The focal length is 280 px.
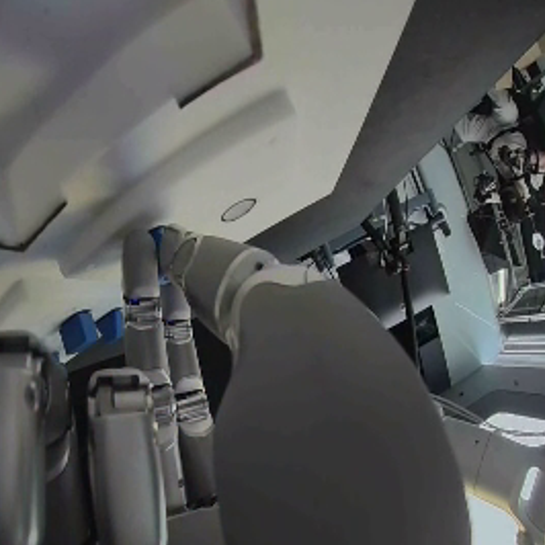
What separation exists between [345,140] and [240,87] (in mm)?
94

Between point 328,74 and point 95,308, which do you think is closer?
point 328,74

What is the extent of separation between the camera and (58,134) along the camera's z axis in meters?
0.039

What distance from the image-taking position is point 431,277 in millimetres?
1410

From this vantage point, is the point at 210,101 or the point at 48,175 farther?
the point at 210,101

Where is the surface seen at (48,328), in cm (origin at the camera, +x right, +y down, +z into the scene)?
(-13.7, 2.2, 13.2)

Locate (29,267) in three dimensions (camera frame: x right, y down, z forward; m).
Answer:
(-0.097, -0.007, 0.085)

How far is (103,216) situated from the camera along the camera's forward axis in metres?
0.093

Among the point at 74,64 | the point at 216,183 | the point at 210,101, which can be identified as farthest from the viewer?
the point at 216,183

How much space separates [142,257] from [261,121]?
6.2cm

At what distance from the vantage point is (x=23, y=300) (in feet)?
0.318

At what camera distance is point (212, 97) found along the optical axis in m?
0.079

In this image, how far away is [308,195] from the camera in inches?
8.89

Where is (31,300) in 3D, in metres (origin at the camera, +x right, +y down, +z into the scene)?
(-0.115, 0.005, 0.101)

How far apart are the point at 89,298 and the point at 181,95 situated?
13.4 cm

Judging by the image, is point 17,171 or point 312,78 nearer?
point 17,171

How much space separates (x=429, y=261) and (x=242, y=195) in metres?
1.519

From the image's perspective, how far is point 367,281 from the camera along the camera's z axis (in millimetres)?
1418

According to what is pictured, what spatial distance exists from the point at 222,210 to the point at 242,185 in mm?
18

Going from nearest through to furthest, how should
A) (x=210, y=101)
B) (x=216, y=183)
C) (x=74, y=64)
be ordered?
(x=74, y=64)
(x=210, y=101)
(x=216, y=183)

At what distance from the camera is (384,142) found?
21.6 cm

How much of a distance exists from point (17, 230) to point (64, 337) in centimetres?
12.5

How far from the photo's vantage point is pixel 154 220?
11.2 centimetres
